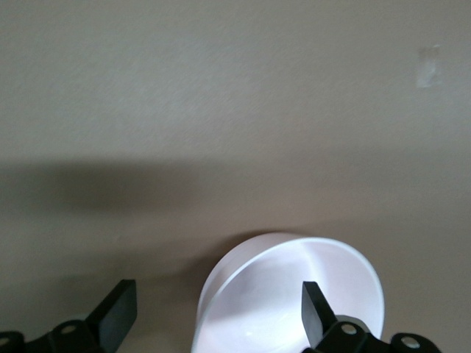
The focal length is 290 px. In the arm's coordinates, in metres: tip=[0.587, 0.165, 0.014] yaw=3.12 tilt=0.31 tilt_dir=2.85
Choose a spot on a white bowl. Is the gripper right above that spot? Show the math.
White bowl: pixel (249, 305)
Where the gripper would land: (217, 281)
Gap right in the image: about 0.025 m
Gap up in the image: about -0.030 m
Image right, in the arm's axes = (cos(yaw), sin(yaw)) = (cos(3.12), sin(3.12)) = (-1.000, 0.022)
Image up, in the arm's axes = (-sin(yaw), cos(yaw)) = (-0.022, -1.000)
Move = gap right * image right + gap up * image up = 0.025 * (-1.000, 0.022) + (-0.030) * (-0.022, -1.000) = (-0.024, 0.031) m
Target = tip + move = (0.587, 0.165) + (-0.024, 0.031) = (0.563, 0.196) m
Length of the move = sqrt((-0.024)^2 + 0.031^2) = 0.039 m
Lined up (within 0.02 m)? 0.039 >= 0.02, so no
